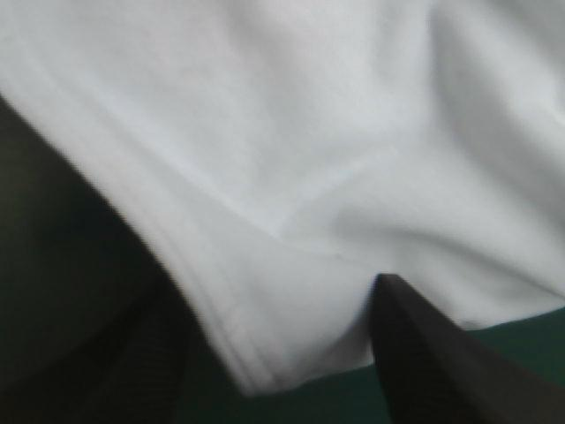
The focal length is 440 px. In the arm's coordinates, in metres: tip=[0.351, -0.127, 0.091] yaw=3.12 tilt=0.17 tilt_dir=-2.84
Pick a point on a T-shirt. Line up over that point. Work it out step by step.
T-shirt: at (293, 149)
Where the gripper would land: (284, 304)
Gap right in the image ≈ 0.003 m
Gap up in the image ≈ 0.044 m
Image right, in the arm's axes = (cos(yaw), sin(yaw)) = (cos(3.12), sin(3.12)) = (-1.000, 0.022)
Image up, in the arm's axes = (-sin(yaw), cos(yaw)) = (-0.022, -1.000)
Move = gap right × image right + gap up × image up = 0.003 × (-1.000, 0.022) + 0.044 × (-0.022, -1.000) = (-0.004, -0.044) m
Goal = tip + move = (0.351, -0.127) + (-0.004, -0.044) = (0.347, -0.171) m
Length of the move = √((-0.004)² + (-0.044)²) = 0.044 m
Lined up to begin with (within 0.02 m)? 0.044 ≥ 0.02, so no
